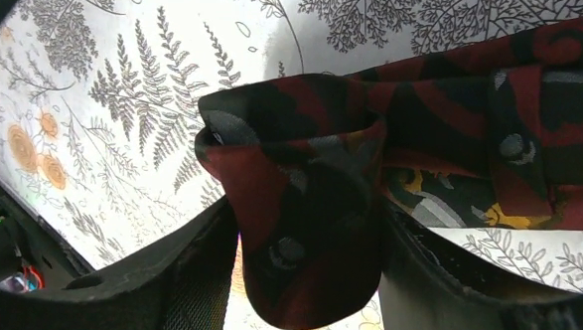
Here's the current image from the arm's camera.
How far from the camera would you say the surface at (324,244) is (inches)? roughly 4.8 inches
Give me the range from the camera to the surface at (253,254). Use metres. roughly 0.126 metres
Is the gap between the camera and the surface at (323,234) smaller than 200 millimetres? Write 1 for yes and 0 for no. 1
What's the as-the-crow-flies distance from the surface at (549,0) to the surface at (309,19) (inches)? roughly 3.2 inches
